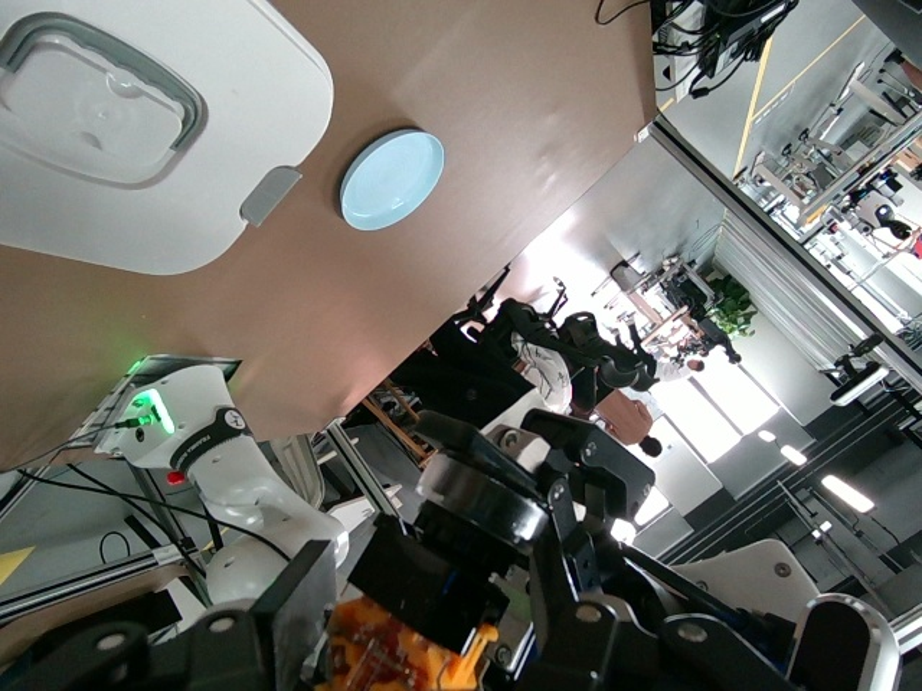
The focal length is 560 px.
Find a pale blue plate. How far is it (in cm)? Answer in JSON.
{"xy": [395, 173], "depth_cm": 85.1}
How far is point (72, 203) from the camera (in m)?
0.39
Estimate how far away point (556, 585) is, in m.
0.13
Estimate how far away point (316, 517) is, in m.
0.90
